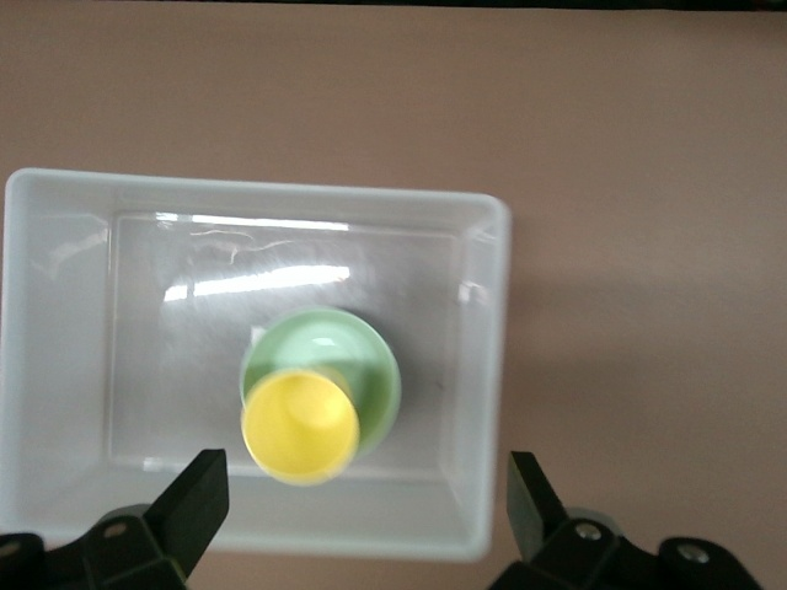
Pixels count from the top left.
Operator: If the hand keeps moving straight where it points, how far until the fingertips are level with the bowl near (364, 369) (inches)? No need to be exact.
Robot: roughly 9 inches
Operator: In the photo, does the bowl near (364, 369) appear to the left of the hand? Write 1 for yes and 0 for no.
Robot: 1
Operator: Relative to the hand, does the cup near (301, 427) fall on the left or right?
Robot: left
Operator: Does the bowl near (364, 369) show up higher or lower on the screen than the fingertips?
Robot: higher
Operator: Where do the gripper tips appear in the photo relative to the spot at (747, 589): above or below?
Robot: above
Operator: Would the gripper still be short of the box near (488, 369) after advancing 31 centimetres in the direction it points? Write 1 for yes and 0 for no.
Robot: 0
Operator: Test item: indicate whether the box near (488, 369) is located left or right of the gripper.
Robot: right
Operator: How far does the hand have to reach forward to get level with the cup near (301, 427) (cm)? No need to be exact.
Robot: roughly 16 centimetres
